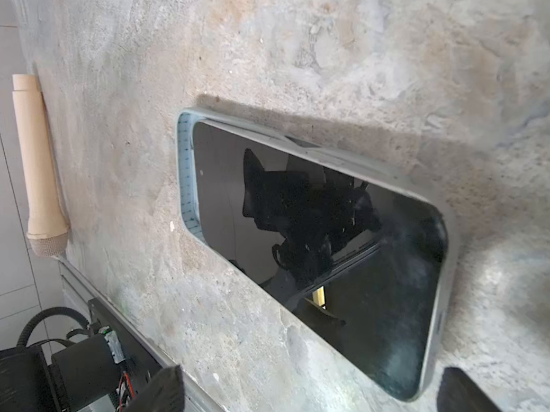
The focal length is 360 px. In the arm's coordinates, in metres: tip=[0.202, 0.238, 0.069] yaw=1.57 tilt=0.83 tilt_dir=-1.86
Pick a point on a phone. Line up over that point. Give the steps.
Phone: at (309, 255)
Going straight down, the gripper lands at: (385, 321)
Offset right in the picture ≈ -0.037 m
Offset up in the picture ≈ 0.011 m
Picture right, in the arm's axes = (cos(yaw), sin(yaw)) = (cos(1.57), sin(1.57)) = (0.001, 1.000)
Picture up, in the arm's axes = (-sin(yaw), cos(yaw)) = (-1.000, 0.001)
Move = offset right × picture right + offset up × picture up = -0.037 × (0.001, 1.000) + 0.011 × (-1.000, 0.001) = (-0.011, -0.037) m
Target = tip + move = (0.202, 0.238) + (-0.011, -0.037) = (0.191, 0.201) m
Length of the move = √((-0.011)² + (-0.037)²) = 0.039 m
Already lined up (within 0.02 m)? 0.039 ≥ 0.02, so no
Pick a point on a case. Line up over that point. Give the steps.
Case: at (186, 173)
Going straight down, the gripper lands at: (385, 321)
Offset right in the picture ≈ -0.145 m
Offset up in the picture ≈ 0.025 m
Picture right, in the arm's axes = (cos(yaw), sin(yaw)) = (cos(1.57), sin(1.57)) = (0.001, 1.000)
Picture up, in the arm's axes = (-sin(yaw), cos(yaw)) = (-1.000, 0.001)
Move = offset right × picture right + offset up × picture up = -0.145 × (0.001, 1.000) + 0.025 × (-1.000, 0.001) = (-0.025, -0.145) m
Target = tip + move = (0.202, 0.238) + (-0.025, -0.145) = (0.177, 0.093) m
Length of the move = √((-0.025)² + (-0.145)²) = 0.147 m
Already lined up (within 0.02 m)? 0.147 ≥ 0.02, so no
